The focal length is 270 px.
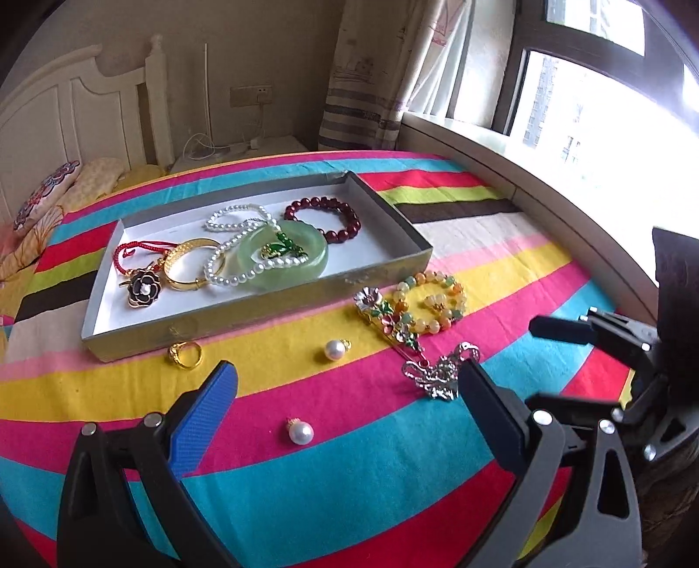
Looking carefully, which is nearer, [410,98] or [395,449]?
[395,449]

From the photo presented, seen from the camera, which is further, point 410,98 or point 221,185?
point 410,98

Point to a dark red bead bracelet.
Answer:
[349, 219]

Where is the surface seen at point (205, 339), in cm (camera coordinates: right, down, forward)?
(-10.2, 3.7, 17.1)

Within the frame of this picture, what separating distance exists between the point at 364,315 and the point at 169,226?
0.776ft

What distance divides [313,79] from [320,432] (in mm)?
1213

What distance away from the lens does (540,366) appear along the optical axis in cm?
18.1

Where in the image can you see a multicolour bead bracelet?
(433, 302)

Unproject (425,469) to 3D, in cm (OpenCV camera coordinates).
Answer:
(4.5, 10.7, 12.7)

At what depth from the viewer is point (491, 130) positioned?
2.417 feet

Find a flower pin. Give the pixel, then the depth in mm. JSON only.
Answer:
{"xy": [389, 319], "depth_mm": 192}

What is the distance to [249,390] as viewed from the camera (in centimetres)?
15.2

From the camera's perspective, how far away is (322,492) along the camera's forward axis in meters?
0.114

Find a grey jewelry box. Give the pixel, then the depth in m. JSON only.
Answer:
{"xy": [385, 269], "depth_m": 0.205}

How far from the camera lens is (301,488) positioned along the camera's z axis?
0.377ft

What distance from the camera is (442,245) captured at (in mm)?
281

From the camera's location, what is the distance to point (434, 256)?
0.871ft

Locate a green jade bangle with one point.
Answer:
(306, 267)

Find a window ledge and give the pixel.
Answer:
(546, 175)

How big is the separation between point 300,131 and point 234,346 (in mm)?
1133

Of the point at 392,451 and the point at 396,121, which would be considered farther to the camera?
the point at 396,121

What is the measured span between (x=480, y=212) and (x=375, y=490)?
0.378 metres

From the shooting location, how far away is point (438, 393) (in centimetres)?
16.0
